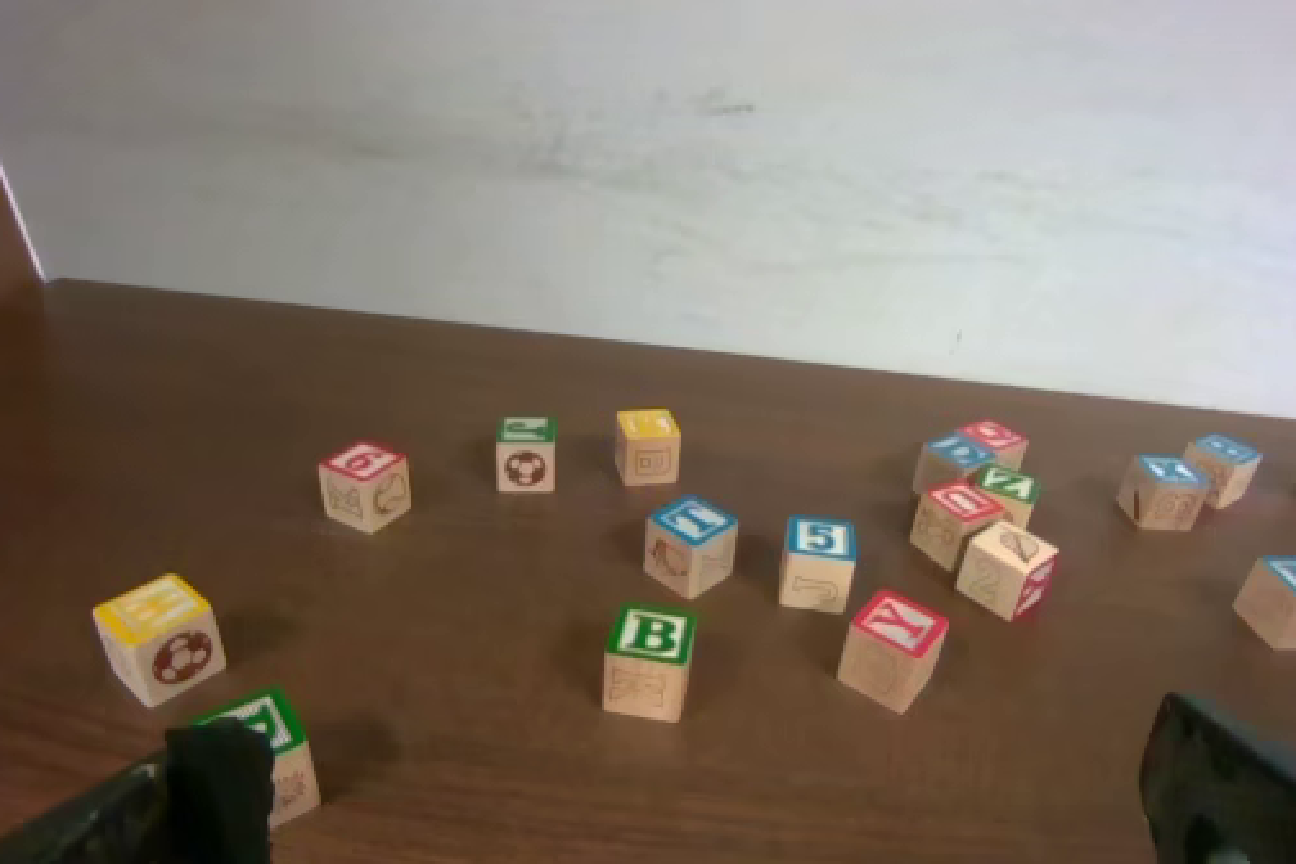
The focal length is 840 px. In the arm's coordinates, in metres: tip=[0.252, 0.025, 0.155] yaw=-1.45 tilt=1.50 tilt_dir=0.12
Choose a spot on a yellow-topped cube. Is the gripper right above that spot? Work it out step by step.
Yellow-topped cube: at (649, 433)
Going straight down, the gripper lands: below the image
Offset right in the image ≈ -0.008 m
Offset up in the image ≈ 0.331 m
Image right, in the arm's axes = (cos(yaw), sin(yaw)) = (cos(-1.45), sin(-1.45)) = (0.121, -0.993)
Image up, in the arm's axes = (-sin(yaw), cos(yaw)) = (0.993, 0.121)
Move = offset right × image right + offset up × image up = -0.008 × (0.121, -0.993) + 0.331 × (0.993, 0.121) = (0.328, 0.048) m
New position = tip + move = (0.252, 0.025) + (0.328, 0.048) = (0.580, 0.073) m
Length of the move = √(0.328² + 0.048²) = 0.331 m
Lined up (within 0.02 m)? 0.331 ≥ 0.02, so no
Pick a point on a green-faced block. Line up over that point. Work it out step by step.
Green-faced block: at (657, 628)
Going straight down, the gripper lands: below the image
Offset right in the image ≈ 0.002 m
Offset up in the image ≈ 0.180 m
Image right, in the arm's axes = (cos(yaw), sin(yaw)) = (cos(-1.45), sin(-1.45)) = (0.121, -0.993)
Image up, in the arm's axes = (-sin(yaw), cos(yaw)) = (0.993, 0.121)
Move = offset right × image right + offset up × image up = 0.002 × (0.121, -0.993) + 0.180 × (0.993, 0.121) = (0.179, 0.020) m
New position = tip + move = (0.252, 0.025) + (0.179, 0.020) = (0.431, 0.045) m
Length of the move = √(0.179² + 0.020²) = 0.180 m
Lined up before the move (within 0.02 m)? 0.180 ≥ 0.02, so no
